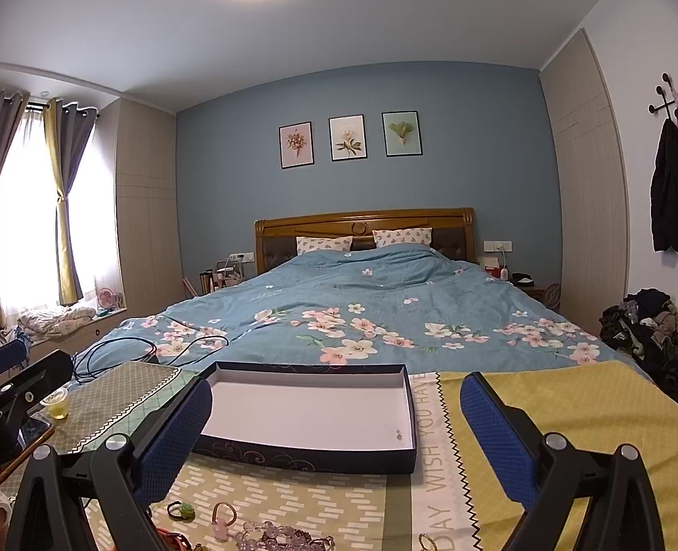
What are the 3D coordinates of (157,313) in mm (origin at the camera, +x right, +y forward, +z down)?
(-1688, 2479, 330)

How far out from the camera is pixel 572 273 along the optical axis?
1974mm

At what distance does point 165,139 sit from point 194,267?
1389 millimetres

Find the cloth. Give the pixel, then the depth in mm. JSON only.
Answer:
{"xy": [581, 427], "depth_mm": 233}

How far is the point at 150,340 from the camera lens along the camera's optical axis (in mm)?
890

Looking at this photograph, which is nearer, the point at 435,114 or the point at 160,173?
the point at 435,114

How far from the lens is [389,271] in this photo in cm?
185.5

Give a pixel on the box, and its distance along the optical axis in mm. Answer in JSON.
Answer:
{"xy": [313, 458], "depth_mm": 245}

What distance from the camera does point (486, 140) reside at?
2153 mm

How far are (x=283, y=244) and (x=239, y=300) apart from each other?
1.24 m

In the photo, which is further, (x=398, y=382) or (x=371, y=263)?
(x=371, y=263)

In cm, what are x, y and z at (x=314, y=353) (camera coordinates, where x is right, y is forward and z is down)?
(-5.6, 66.9, 17.4)

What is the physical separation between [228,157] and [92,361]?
2365 mm

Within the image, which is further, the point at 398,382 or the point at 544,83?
the point at 544,83

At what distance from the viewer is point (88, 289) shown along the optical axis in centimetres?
203.4

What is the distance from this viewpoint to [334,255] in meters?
2.17

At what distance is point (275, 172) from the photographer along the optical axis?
255.4 cm

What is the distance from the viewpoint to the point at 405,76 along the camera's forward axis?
7.225ft

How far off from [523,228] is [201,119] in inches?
126.31
